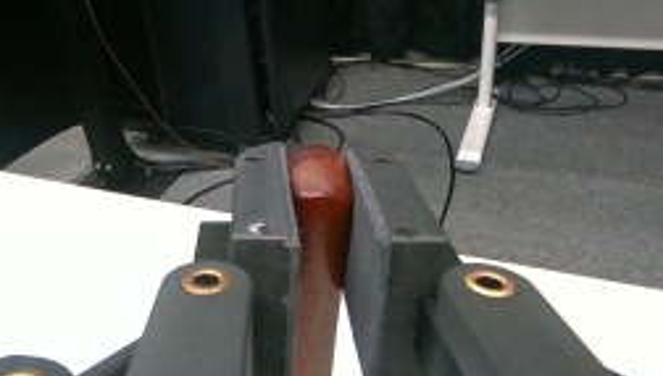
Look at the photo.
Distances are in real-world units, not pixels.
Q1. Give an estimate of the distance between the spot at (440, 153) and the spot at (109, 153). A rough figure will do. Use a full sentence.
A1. As the crow flies, the spot at (440, 153) to the spot at (109, 153) is 3 ft.

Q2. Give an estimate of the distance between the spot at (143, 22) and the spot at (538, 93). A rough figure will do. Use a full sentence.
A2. As the crow flies, the spot at (143, 22) to the spot at (538, 93) is 5 ft.

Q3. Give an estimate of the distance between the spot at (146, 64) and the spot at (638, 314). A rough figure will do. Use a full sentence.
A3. As the crow flies, the spot at (146, 64) to the spot at (638, 314) is 5 ft.

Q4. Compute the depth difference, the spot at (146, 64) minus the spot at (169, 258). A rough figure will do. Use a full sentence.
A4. The camera's distance to the spot at (146, 64) is greater than its distance to the spot at (169, 258) by 4 ft.

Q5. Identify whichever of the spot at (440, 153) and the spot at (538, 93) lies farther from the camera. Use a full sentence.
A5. Between the spot at (440, 153) and the spot at (538, 93), the more distant from the lens is the spot at (538, 93).

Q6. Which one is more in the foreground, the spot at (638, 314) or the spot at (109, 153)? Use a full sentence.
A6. Between the spot at (638, 314) and the spot at (109, 153), the lens is nearest to the spot at (638, 314).

